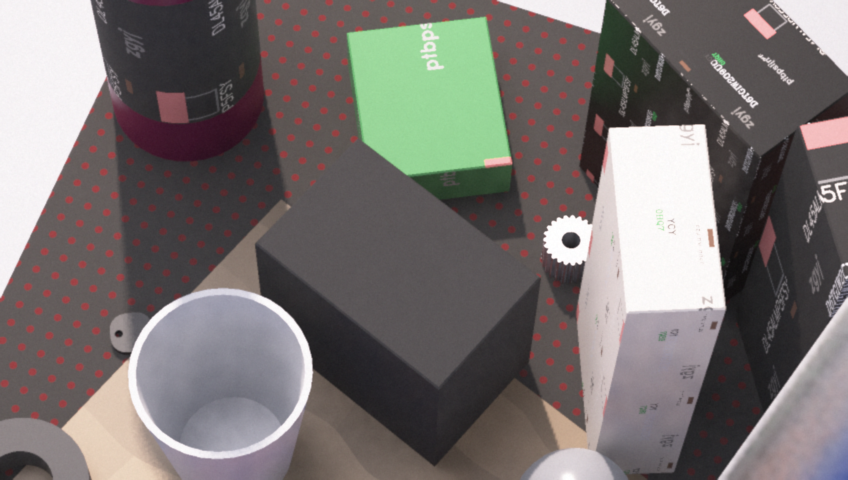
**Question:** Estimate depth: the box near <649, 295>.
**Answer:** 95.8cm

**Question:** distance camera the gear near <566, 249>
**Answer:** 115.3cm

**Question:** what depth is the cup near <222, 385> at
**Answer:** 112.7cm

